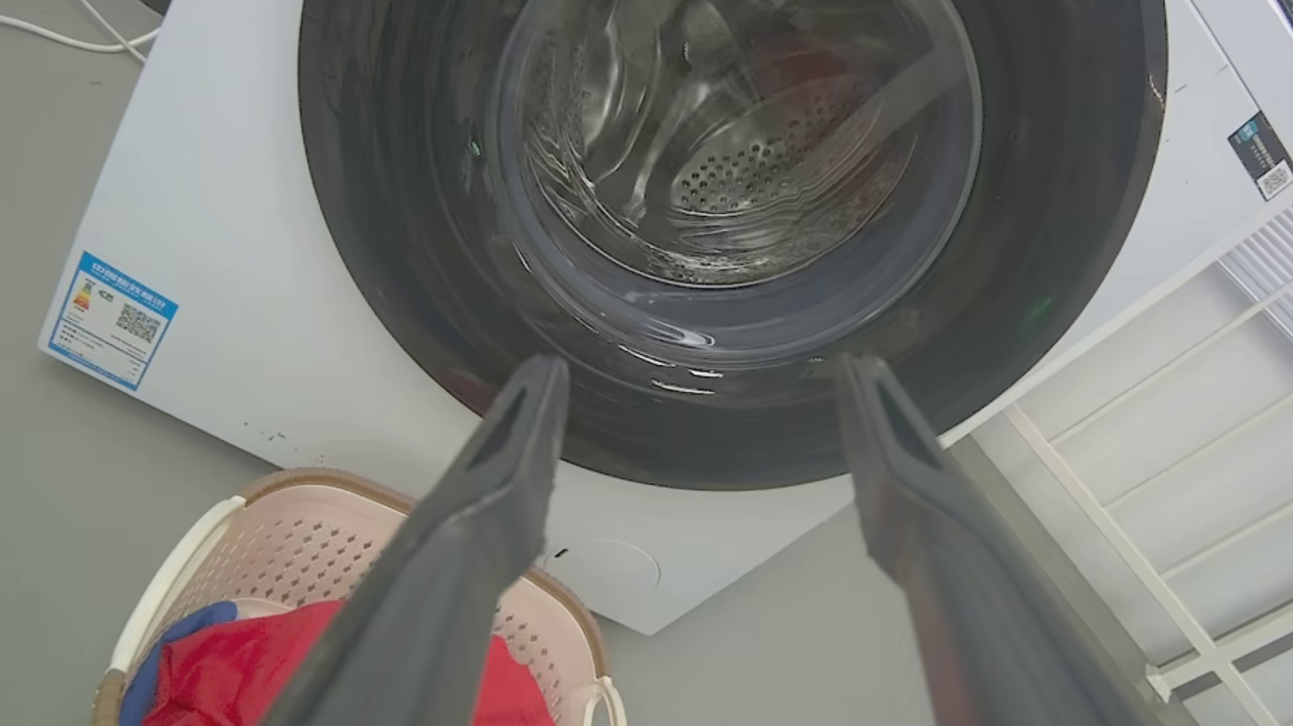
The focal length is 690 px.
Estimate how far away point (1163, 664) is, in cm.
182.7
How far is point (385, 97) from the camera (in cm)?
38.5
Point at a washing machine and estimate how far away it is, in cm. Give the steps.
Location: (693, 116)
Edges: (76, 239), (1224, 239)
Size in the image = 1224 - 76 = 1148 px
True size ≈ 79.8 cm
Distance from the camera = focal length * true size / size in the image = 690 * 79.8 / 1148 = 48.0 cm
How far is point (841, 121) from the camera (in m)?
0.46
